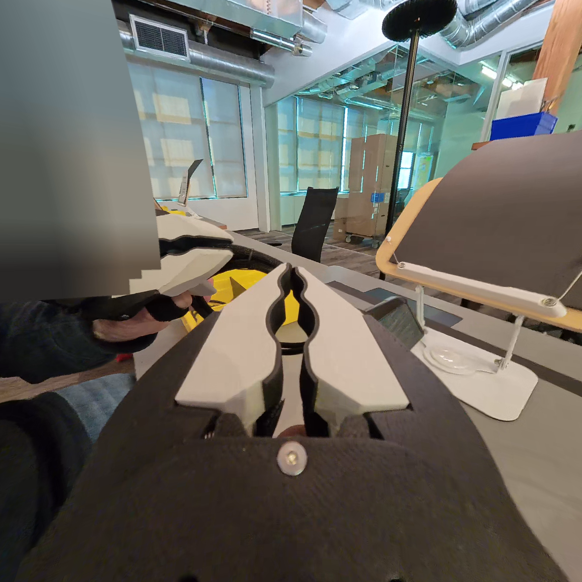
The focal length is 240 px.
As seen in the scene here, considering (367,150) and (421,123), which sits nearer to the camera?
(367,150)

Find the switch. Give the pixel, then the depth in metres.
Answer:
(395, 318), 0.180 metres

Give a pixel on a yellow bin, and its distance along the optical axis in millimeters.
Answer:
(236,280), 689 millimeters

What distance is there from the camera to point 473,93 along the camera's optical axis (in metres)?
3.278

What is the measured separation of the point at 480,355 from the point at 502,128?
59.35 inches

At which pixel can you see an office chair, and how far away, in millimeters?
(312, 217), 1522 millimeters

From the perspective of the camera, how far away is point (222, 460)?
0.161 ft

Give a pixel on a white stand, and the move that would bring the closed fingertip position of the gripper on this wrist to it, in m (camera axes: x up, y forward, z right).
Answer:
(491,387), offset (-0.172, 0.244, 0.325)

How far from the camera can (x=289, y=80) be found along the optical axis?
4.026 meters

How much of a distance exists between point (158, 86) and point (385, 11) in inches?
139.35

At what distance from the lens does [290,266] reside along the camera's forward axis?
0.136 metres

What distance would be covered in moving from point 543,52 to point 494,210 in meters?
2.633

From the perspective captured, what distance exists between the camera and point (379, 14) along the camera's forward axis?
264.7 centimetres

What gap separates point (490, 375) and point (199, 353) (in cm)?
52.3

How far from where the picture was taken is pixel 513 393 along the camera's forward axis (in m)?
0.384

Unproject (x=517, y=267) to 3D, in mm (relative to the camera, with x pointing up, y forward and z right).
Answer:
(33, 339, 315)

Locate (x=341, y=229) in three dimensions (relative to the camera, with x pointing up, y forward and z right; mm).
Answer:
(1141, 4562, 943)

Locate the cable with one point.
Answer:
(261, 255)

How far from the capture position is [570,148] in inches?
16.39

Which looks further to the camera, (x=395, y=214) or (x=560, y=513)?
(x=395, y=214)

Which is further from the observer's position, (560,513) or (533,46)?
(533,46)

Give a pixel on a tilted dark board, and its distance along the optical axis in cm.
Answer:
[503,220], 38.4 cm

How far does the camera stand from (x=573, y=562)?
0.705ft
